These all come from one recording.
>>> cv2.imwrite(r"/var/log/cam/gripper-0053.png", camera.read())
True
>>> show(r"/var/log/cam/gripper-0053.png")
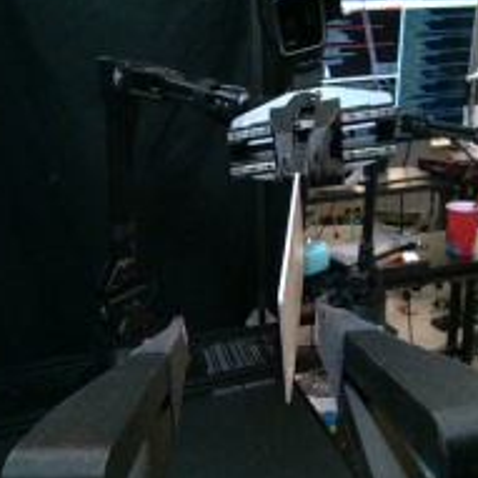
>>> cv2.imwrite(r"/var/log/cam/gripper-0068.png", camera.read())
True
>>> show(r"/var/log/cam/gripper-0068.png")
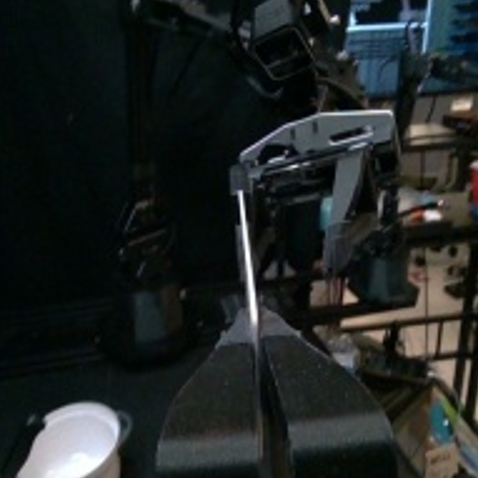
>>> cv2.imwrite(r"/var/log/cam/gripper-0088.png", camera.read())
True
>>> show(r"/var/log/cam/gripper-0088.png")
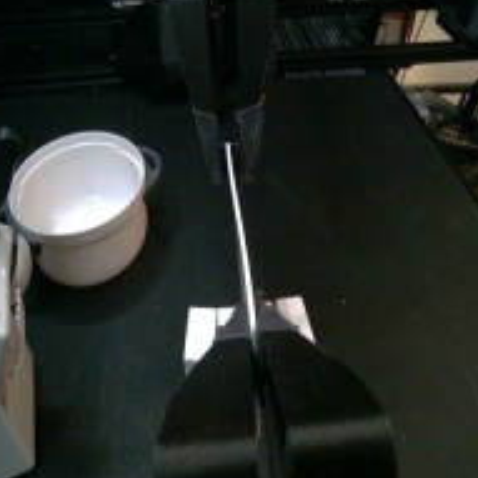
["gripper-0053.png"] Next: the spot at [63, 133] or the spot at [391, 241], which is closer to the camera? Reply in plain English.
The spot at [63, 133] is closer to the camera.
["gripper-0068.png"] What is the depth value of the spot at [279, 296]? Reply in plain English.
Depth: 33.9 inches.
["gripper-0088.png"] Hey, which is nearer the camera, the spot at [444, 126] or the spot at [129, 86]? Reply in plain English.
The spot at [129, 86] is nearer the lens.
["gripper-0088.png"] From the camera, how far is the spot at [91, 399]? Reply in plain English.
I'd say 10.8 inches.
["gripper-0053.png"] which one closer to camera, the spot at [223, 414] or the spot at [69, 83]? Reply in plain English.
The spot at [223, 414] is the nearer one.
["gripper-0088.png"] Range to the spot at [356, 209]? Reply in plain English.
The camera is 15.6 inches from the spot at [356, 209].
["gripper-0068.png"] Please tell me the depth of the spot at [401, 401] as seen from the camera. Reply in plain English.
It's 32.7 inches away.
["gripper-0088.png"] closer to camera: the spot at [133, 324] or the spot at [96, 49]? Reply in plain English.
The spot at [133, 324], by the look of it.
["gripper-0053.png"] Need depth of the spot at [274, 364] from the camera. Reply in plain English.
30.1 inches.
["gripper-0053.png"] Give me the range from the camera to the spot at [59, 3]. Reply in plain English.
Estimated at 30.3 inches.
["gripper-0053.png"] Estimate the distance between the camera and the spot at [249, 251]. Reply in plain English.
Its depth is about 36.3 inches.
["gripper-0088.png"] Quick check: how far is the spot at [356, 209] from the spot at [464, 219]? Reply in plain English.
Around 4.3 inches.
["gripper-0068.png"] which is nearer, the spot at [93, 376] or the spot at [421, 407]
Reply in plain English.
The spot at [93, 376] is nearer the lens.
